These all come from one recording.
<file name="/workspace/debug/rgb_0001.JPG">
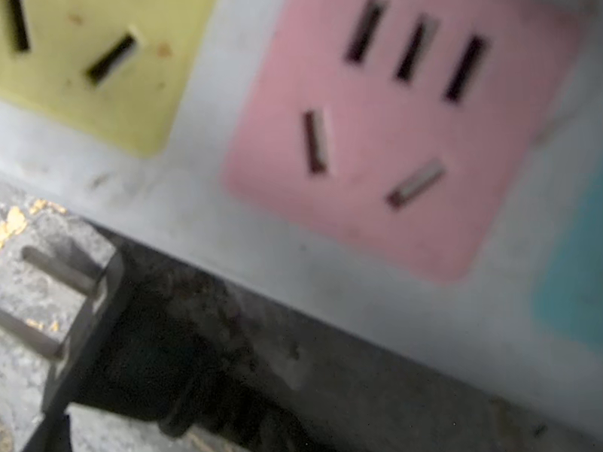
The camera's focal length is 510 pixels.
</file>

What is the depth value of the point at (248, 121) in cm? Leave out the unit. 6.4
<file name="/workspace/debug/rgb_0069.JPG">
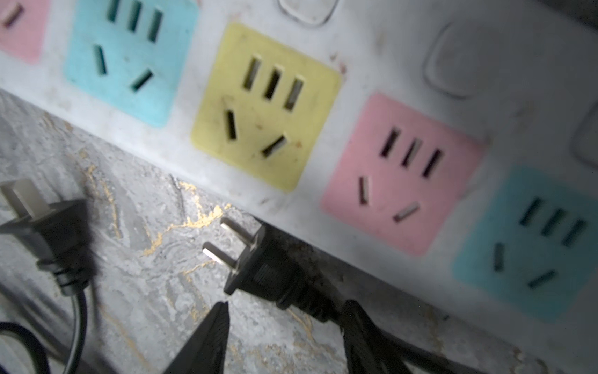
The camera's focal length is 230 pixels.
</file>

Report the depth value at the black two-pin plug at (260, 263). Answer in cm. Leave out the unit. 9.1
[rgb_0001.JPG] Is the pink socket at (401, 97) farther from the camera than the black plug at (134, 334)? No
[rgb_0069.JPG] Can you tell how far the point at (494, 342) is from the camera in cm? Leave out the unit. 11.0
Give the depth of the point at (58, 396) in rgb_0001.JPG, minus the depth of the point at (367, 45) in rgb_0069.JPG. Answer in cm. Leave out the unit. 2.4
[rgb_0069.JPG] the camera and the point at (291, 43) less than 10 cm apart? Yes
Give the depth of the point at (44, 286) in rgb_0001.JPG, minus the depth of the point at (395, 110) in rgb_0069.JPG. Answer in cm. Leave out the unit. 3.3
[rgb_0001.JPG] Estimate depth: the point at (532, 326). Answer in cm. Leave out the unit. 7.6
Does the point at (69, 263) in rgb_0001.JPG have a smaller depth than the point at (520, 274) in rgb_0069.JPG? No
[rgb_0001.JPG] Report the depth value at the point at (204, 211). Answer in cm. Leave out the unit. 6.7
